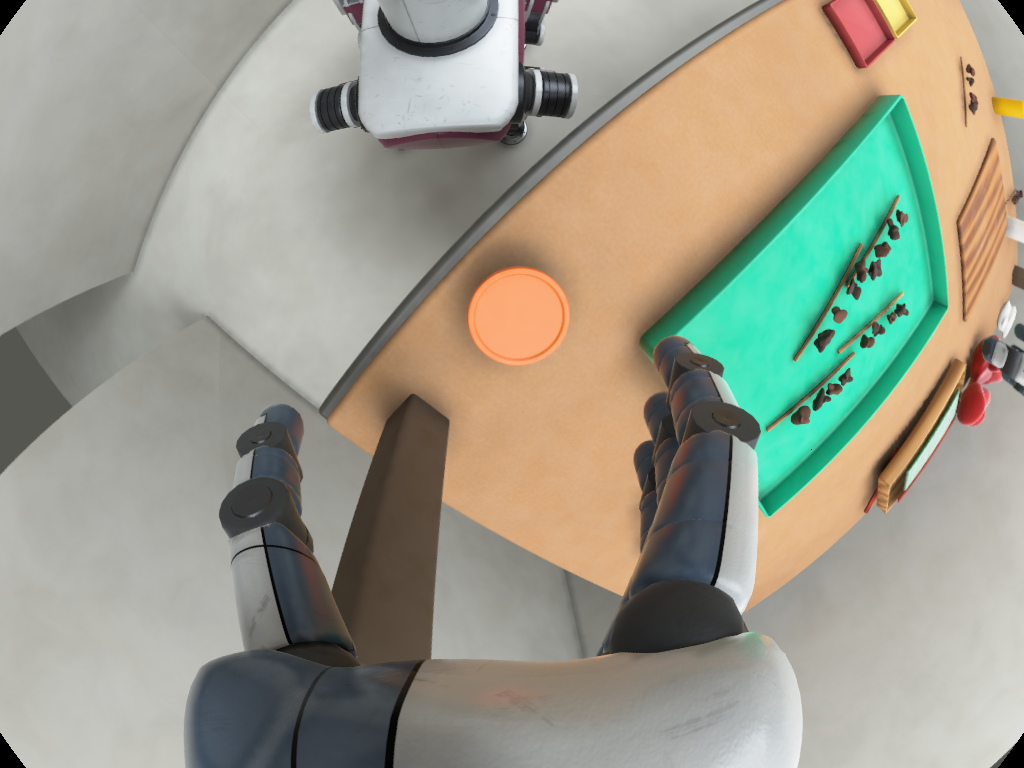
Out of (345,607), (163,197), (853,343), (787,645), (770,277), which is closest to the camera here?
(345,607)

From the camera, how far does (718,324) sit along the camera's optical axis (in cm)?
40.5

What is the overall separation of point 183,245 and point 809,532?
2.21 metres

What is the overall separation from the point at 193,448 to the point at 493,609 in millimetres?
1164

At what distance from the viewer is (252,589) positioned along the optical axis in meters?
0.05

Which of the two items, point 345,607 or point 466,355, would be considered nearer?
point 345,607

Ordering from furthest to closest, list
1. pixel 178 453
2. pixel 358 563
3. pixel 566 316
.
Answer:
pixel 178 453 > pixel 566 316 > pixel 358 563

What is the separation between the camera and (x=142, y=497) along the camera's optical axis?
549 mm

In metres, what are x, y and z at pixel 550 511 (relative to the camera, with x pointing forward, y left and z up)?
(0.528, -0.057, -0.188)

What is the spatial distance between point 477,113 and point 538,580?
5.751ft

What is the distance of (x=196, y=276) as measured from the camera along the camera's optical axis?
101.2cm

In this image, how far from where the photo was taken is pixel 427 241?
1078mm

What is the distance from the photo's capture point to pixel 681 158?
31.8 cm

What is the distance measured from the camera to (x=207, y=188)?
34.49 inches

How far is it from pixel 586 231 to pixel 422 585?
1.146 ft

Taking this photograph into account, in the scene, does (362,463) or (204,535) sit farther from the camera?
(362,463)

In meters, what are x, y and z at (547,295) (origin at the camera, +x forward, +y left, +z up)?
(0.330, -0.032, 0.080)

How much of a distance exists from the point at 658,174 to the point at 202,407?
125.8cm

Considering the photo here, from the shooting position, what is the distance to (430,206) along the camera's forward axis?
40.48 inches

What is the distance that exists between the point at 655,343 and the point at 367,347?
1.042ft

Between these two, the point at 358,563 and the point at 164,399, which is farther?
the point at 164,399

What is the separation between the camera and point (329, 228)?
3.349 feet

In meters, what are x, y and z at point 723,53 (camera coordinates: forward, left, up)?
(0.254, -0.239, 0.374)
